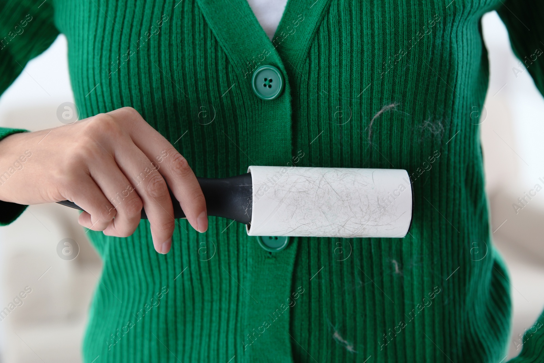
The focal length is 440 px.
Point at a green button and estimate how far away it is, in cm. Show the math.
Position in the image: (268, 82)
Edge pixels: (264, 65), (271, 99)
Size in the image = √((271 − 264)² + (99 − 65)²) = 35 px
Real size ≈ 2.3 cm
Distance = focal length × real size ÷ size in the image = 440 × 2.3 ÷ 35 = 28.9 cm
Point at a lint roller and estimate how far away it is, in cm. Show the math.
Position in the image: (311, 201)
Edge pixels: (61, 201), (409, 204)
Size in the image = √((409 − 61)² + (204 − 201)²) = 348 px
Real size ≈ 22.2 cm
Distance = focal length × real size ÷ size in the image = 440 × 22.2 ÷ 348 = 28.1 cm
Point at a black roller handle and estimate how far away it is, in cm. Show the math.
Position in the image: (217, 198)
Edge pixels: (57, 202), (251, 197)
Size in the image = √((251 − 57)² + (202 − 197)²) = 194 px
Real size ≈ 12.4 cm
Distance = focal length × real size ÷ size in the image = 440 × 12.4 ÷ 194 = 28.1 cm
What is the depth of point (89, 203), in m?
0.252
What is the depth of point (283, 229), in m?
0.282
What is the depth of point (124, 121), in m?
0.266
